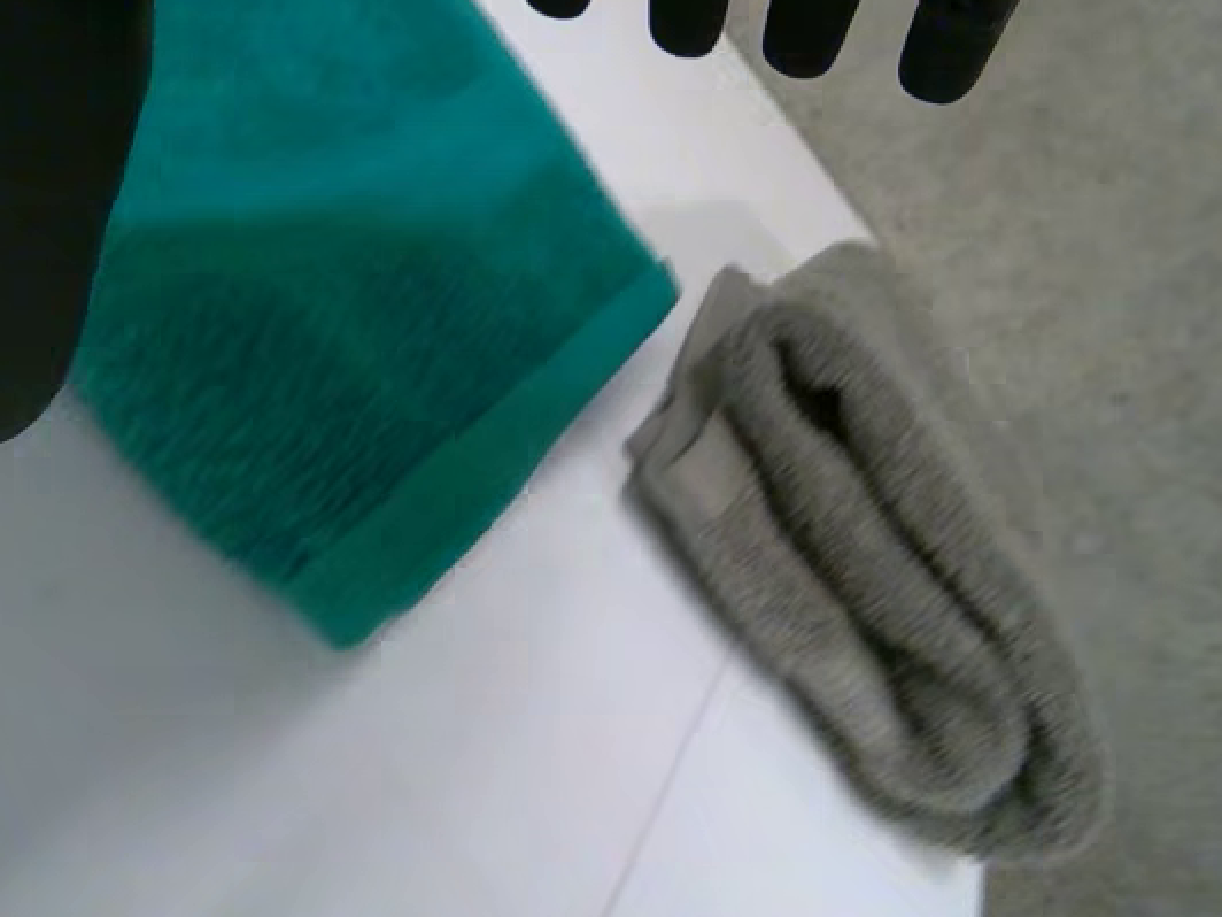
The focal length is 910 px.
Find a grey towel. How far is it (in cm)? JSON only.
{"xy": [832, 481], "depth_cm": 25.5}
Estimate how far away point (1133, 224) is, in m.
0.549
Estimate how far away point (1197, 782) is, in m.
0.656
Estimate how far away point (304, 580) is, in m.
0.180
